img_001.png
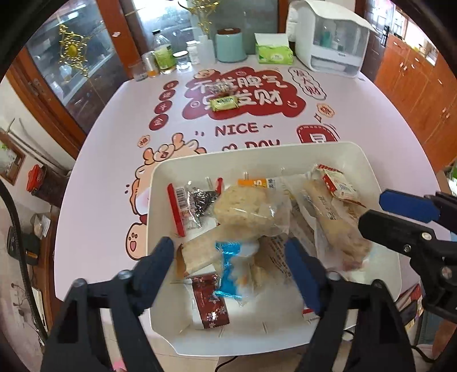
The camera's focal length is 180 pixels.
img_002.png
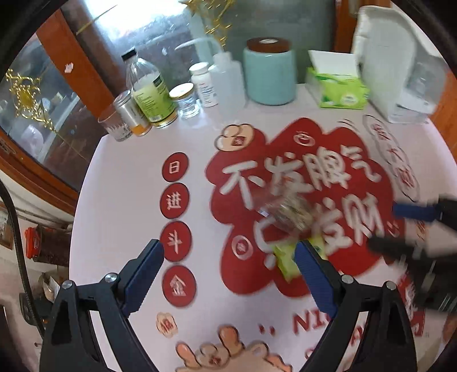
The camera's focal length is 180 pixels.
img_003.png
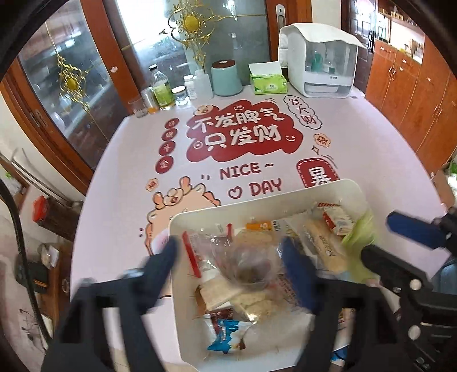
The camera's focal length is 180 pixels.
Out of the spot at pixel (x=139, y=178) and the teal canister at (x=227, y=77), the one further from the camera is the teal canister at (x=227, y=77).
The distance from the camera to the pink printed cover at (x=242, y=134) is forty-six centimetres.
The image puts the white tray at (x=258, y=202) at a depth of twenty-six centimetres.
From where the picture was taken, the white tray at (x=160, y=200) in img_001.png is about twenty-three centimetres away.
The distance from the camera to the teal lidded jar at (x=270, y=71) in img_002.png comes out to twenty-six centimetres.
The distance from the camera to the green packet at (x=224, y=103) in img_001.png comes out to thirty-eight centimetres.
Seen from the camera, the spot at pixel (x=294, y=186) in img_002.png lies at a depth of twenty-five centimetres.
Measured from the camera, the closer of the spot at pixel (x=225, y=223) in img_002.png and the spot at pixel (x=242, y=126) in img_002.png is the spot at pixel (x=225, y=223) in img_002.png.
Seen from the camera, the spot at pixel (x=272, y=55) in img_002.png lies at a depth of twenty-three centimetres.
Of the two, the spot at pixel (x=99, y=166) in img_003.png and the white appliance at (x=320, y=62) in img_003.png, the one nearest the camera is the white appliance at (x=320, y=62) in img_003.png.
